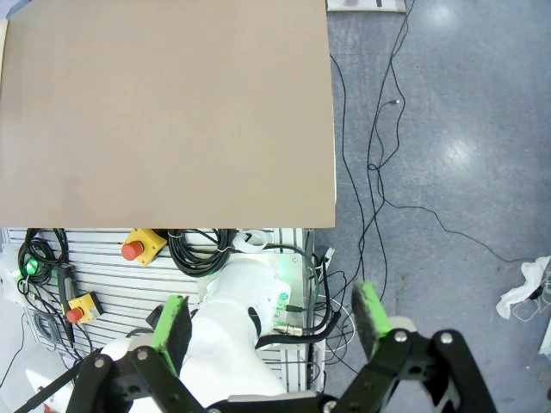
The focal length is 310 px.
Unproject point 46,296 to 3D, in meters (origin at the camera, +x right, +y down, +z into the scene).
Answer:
(-0.746, 0.277, 0.787)

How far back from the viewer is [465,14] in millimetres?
1067

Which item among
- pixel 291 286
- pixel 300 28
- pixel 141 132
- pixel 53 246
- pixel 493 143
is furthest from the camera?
pixel 493 143

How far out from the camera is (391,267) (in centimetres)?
135.9

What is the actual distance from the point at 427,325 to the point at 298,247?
117.6cm

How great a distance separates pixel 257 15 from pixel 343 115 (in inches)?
35.56

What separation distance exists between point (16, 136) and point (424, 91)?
1476 mm

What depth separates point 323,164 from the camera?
0.47 m

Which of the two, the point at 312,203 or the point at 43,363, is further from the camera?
the point at 43,363

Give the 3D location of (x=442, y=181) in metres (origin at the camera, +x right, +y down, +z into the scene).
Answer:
(0.743, -0.135, 1.251)

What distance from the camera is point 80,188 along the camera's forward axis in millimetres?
541

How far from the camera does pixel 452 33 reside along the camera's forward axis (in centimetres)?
110.5

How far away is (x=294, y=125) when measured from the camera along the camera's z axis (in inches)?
18.07

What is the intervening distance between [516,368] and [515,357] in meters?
0.12

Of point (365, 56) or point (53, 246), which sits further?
point (365, 56)

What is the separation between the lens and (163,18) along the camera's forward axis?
1.468 ft

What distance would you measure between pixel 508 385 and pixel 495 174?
141.6 cm

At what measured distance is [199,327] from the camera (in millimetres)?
409

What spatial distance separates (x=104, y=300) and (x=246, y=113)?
2.185 feet

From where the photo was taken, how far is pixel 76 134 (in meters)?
0.52

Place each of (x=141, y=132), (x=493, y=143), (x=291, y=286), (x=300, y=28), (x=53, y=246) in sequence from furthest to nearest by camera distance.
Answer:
(x=493, y=143) → (x=53, y=246) → (x=291, y=286) → (x=141, y=132) → (x=300, y=28)

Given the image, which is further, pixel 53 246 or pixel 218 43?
pixel 53 246

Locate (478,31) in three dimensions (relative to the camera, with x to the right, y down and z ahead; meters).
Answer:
(0.966, -0.860, 1.074)
